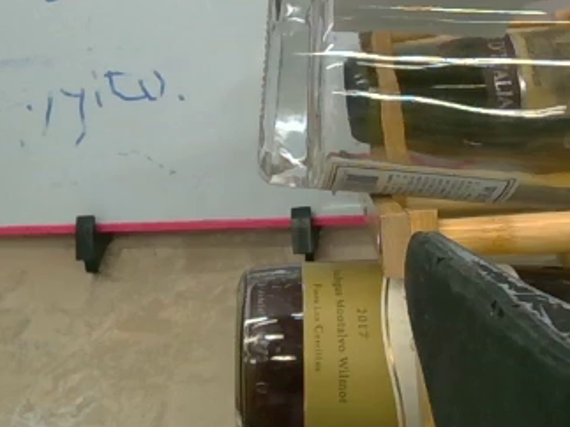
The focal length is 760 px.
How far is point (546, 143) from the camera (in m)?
0.263
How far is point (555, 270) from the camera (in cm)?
28.9
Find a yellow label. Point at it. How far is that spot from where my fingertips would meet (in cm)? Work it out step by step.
Where the fingertips would meet: pixel (174, 250), depth ≈ 14.8 cm
Yellow label: pixel (350, 406), depth ≈ 26.0 cm
Ahead = object depth − fingertip depth = 26.0 − 14.8 = 11.2 cm
Right of the fingertips ≈ 5.5 cm
Down from the fingertips ≈ 7.3 cm
Total distance = √(ahead² + right² + down²) = √(11.2² + 5.5² + 7.3²) = 14.5 cm
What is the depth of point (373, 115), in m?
0.259
